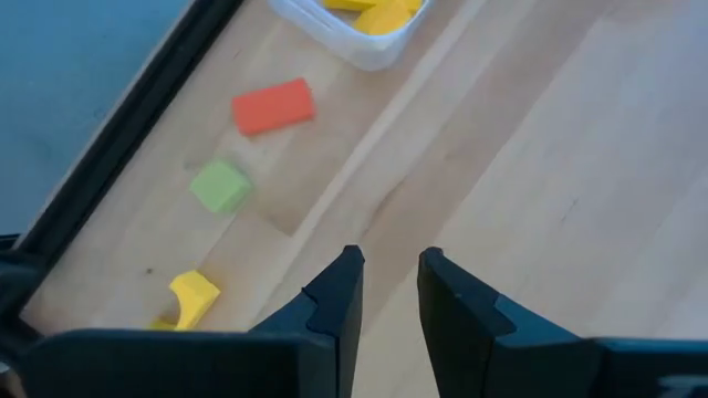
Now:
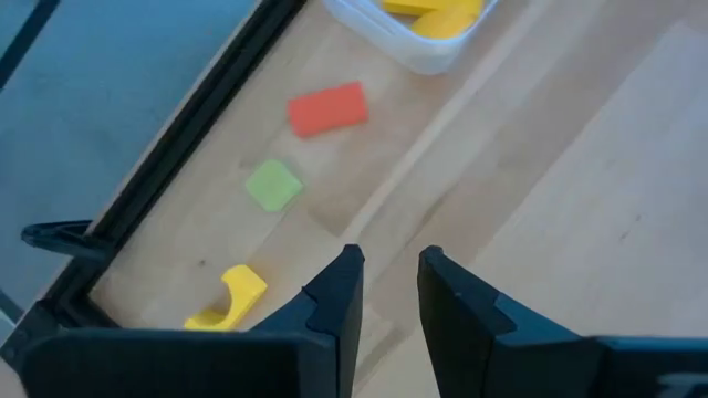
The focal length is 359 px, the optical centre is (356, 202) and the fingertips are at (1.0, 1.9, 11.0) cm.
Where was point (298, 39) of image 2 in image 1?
[239, 36]
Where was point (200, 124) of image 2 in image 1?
[140, 124]
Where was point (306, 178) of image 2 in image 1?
[255, 178]
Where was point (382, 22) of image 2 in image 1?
[323, 19]
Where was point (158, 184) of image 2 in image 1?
[96, 189]
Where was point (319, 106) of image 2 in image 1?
[264, 104]
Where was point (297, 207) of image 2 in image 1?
[247, 208]
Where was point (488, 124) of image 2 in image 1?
[433, 118]
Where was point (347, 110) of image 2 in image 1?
[293, 106]
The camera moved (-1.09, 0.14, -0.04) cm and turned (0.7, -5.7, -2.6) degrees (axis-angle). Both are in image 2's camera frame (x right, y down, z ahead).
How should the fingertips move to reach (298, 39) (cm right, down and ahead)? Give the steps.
Same point in image 1: (239, 36)
Lens distortion: small
With the camera's turn undone = (239, 36) rotated by (-0.7, 5.7, 2.6) degrees = (285, 41)
Shift in x = 285 − 298 = -13 px
Pixels from centre = 285 − 356 = -71 px
Depth = (focal length × move right − pixels from centre × move ahead) / shift = (359 × (-1.09) − (-71) × (-0.04)) / (-13) = (-391.31 − 2.84) / (-13) = -394.15 / (-13) = 30.3 cm
Right of the camera ≈ -5.0 cm
Down from the camera ≈ -13.9 cm
From the fingertips = (right, down, depth) − fingertips = (-5.0, -13.9, 30.3) − (1.0, 1.9, 11.0) = (-6.0, -15.8, 19.3) cm
Would closing now pinch that exact spot? no
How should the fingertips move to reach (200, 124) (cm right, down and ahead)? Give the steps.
Same point in image 1: (140, 124)
Lens distortion: small, but the point shifts too little to triangulate reliably
Depth by eye ≈ 30.2 cm
Right of the camera = (x − centre x) × depth / focal length = (200 − 356) × 30.2 / 359 = -13.1 cm
Down from the camera = (y − centre y) × depth / focal length = (124 − 202) × 30.2 / 359 = -6.6 cm
From the fingertips = (right, down, depth) − fingertips = (-13.1, -6.6, 30.2) − (1.0, 1.9, 11.0) = (-14.1, -8.5, 19.2) cm
Would closing now pinch that exact spot? no
